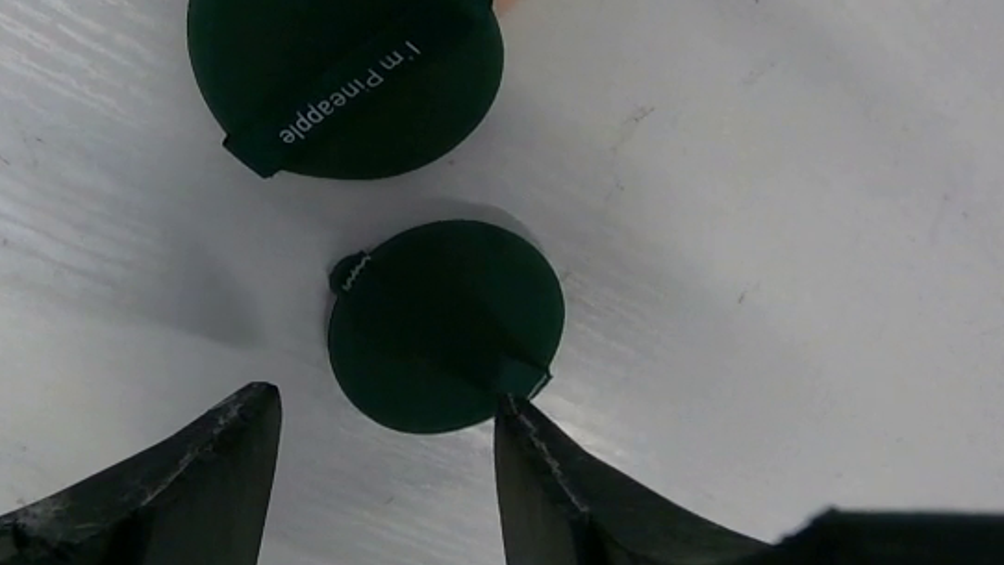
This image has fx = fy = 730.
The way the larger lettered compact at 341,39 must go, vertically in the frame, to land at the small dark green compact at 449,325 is down.
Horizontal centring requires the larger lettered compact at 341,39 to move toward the right.
